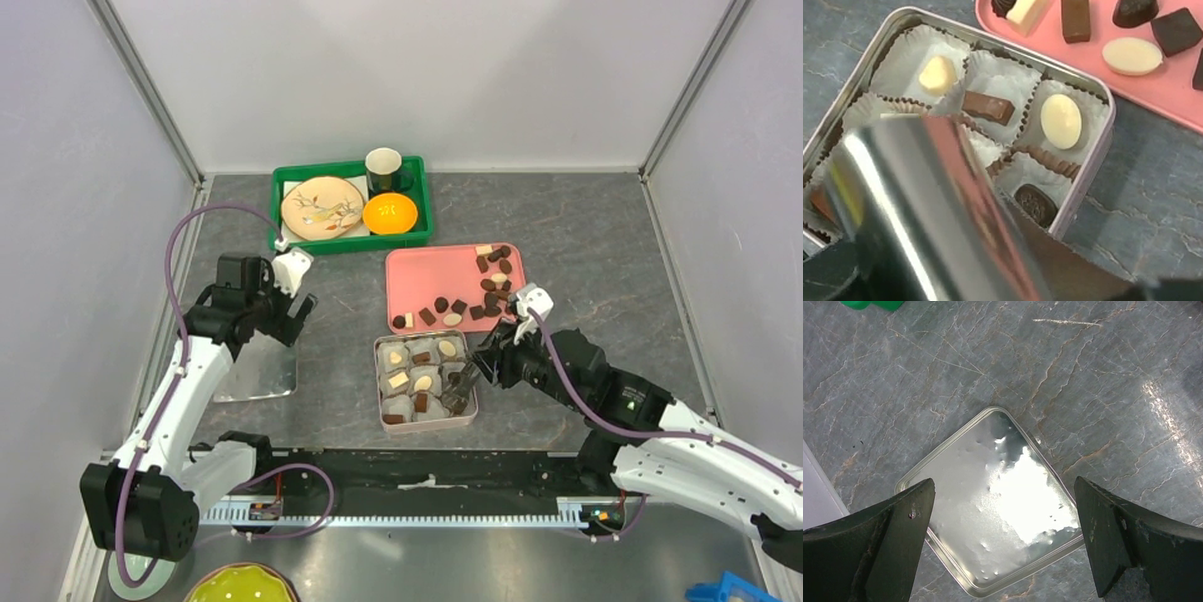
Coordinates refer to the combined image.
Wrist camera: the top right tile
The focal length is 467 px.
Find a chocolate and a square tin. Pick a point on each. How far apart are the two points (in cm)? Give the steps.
Chocolate: at (1133, 56), depth ≈ 32.7 cm
Square tin: at (1096, 154), depth ≈ 28.5 cm
Offset in the image plane ≈ 7.7 cm
Depth offset = 32.7 − 28.5 = 4.2 cm
Distance = √(offset in the image plane² + depth offset²) = √(7.7² + 4.2²) = 8.8 cm
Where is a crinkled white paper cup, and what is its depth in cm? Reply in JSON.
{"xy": [995, 70], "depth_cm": 35.1}
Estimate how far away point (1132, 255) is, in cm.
30.3
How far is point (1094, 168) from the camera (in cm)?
30.4
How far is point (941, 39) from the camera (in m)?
0.373
